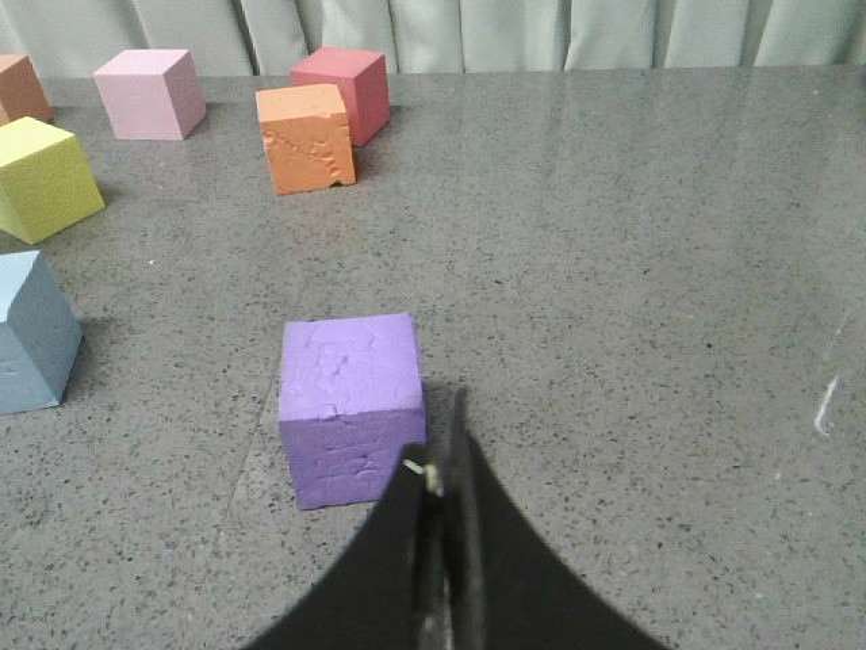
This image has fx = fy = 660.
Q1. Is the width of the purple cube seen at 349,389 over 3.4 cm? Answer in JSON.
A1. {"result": true}

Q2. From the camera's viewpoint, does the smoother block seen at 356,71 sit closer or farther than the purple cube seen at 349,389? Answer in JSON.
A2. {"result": "farther"}

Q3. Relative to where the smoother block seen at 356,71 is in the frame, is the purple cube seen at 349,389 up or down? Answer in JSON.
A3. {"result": "down"}

